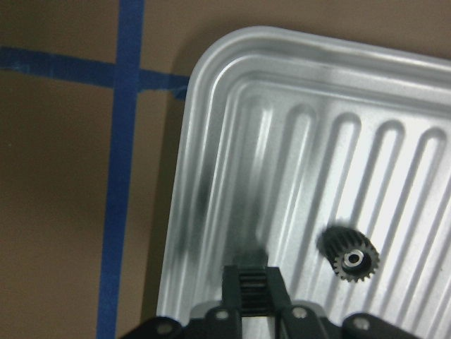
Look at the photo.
Q1. If this photo were rotated 180 degrees, which side would the ribbed metal tray at x=312, y=132 be on, right or left?
A1. left

Q2. If you kept only the pixel columns with index above width / 2, would the part of the ribbed metal tray at x=312, y=132 still be visible?
A2. yes

